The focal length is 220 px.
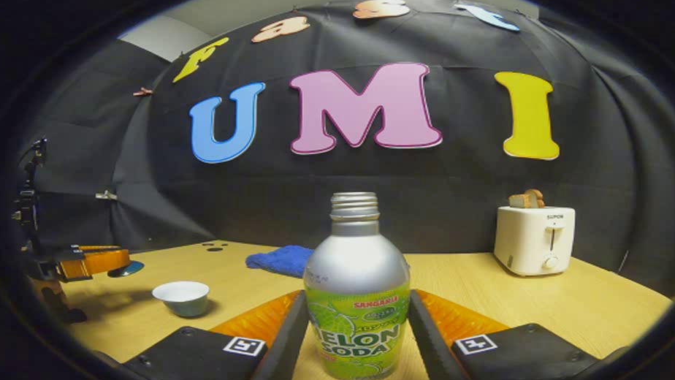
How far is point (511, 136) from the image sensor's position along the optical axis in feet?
1.319

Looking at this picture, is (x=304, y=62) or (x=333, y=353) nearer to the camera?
(x=333, y=353)

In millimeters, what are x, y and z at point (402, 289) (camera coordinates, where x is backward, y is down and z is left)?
(-107, 61, -35)

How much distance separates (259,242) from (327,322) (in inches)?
24.45

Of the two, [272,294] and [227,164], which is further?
[227,164]

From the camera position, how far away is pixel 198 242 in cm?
67.7

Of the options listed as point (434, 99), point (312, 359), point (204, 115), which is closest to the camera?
point (312, 359)

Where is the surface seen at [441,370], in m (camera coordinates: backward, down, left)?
(-0.048, 0.077, -0.039)

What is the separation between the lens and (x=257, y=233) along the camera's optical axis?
0.656 meters

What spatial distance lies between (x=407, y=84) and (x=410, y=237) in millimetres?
441

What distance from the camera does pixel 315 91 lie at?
516 mm

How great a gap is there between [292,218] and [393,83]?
0.486m

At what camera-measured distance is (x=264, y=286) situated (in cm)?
35.9

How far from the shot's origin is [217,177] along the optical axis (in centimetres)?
66.1

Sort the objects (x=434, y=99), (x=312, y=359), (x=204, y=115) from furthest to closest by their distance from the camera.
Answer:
(x=204, y=115) → (x=434, y=99) → (x=312, y=359)

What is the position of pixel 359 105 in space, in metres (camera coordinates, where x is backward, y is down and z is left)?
(-0.497, -0.235, -0.049)

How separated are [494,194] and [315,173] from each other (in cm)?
46.0

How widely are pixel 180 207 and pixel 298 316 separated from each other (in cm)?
75.5

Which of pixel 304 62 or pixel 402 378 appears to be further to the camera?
pixel 304 62

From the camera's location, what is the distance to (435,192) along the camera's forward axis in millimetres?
491

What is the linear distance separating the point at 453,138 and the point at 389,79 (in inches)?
8.87

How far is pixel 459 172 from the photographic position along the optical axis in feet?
1.521

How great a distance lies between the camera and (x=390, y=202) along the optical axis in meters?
0.526
